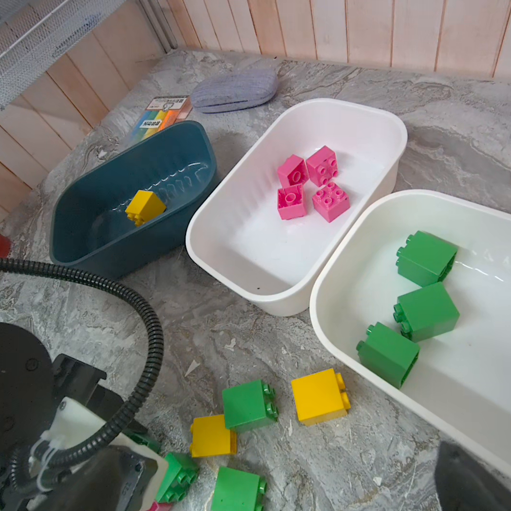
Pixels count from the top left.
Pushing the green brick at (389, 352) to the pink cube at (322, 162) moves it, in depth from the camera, farther
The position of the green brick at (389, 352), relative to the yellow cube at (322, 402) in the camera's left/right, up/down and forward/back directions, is 5.5 centimeters to the right, 3.9 centimeters up and 0.2 centimeters back.
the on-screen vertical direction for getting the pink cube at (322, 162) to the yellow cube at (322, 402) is down
